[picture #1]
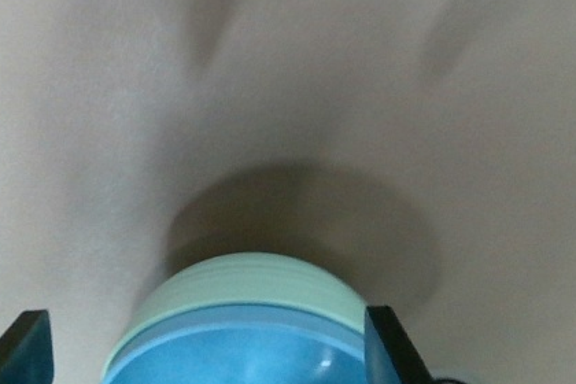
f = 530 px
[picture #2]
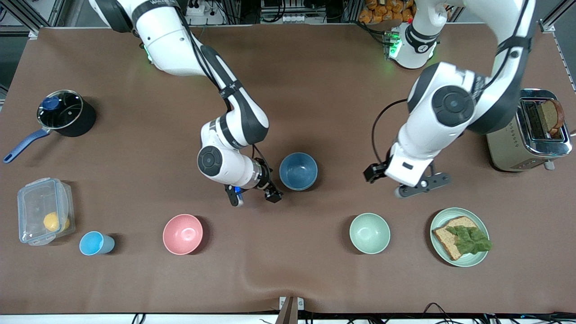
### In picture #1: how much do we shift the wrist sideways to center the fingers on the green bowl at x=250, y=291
Right by 0.5in

